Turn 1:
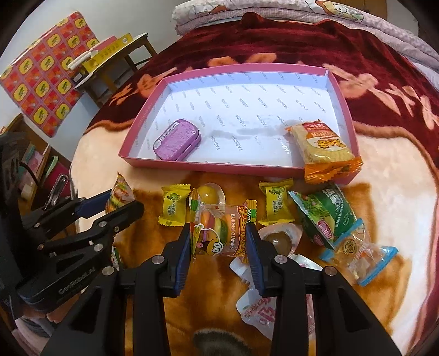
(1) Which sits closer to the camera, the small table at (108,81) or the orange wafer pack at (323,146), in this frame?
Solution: The orange wafer pack
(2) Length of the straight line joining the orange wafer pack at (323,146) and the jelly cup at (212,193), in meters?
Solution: 0.108 meters
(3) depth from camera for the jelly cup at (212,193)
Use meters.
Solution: 0.164 meters
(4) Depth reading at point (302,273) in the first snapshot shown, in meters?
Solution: 0.061 meters
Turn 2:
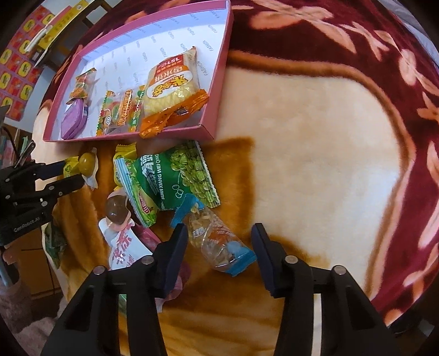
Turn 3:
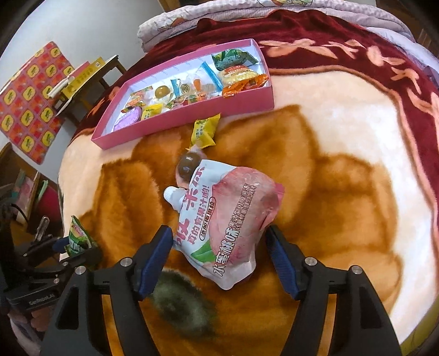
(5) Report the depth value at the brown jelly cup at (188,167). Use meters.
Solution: 0.149 meters
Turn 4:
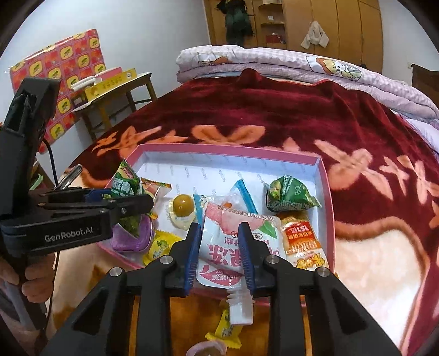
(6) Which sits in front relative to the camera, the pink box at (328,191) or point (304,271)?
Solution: Point (304,271)
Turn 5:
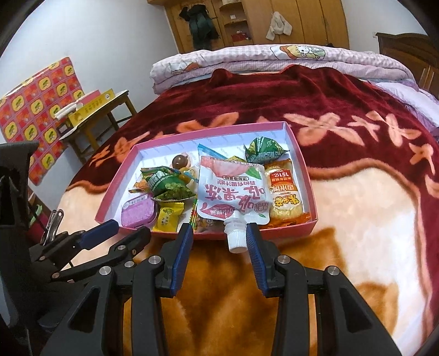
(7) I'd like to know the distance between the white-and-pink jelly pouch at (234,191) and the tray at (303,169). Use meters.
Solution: 0.090 meters
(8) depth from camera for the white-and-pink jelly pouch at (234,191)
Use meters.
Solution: 0.151 meters
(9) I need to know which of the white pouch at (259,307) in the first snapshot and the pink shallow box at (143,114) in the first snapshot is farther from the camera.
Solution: The pink shallow box
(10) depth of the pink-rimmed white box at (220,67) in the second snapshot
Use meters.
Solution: 0.113 meters
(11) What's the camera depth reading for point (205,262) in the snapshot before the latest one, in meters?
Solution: 0.102 meters
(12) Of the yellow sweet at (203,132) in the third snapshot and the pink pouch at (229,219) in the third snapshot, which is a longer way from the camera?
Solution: The yellow sweet
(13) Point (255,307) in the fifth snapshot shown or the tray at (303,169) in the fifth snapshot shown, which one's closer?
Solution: Point (255,307) in the fifth snapshot shown
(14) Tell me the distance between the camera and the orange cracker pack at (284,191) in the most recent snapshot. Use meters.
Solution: 0.167 meters
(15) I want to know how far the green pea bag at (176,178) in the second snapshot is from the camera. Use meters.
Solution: 0.107 meters
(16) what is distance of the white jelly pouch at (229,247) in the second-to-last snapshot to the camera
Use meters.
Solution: 0.104 meters
